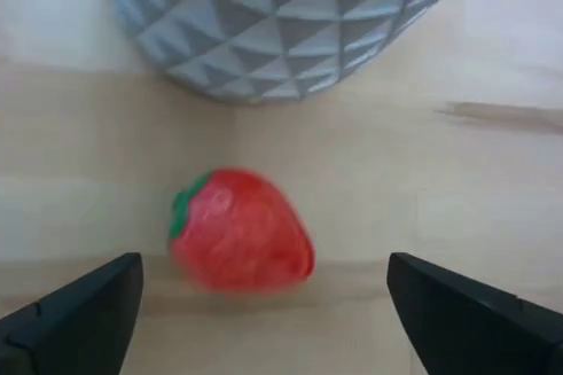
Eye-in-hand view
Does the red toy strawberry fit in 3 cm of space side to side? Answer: no
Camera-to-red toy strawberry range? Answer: 11.4 cm from the camera.
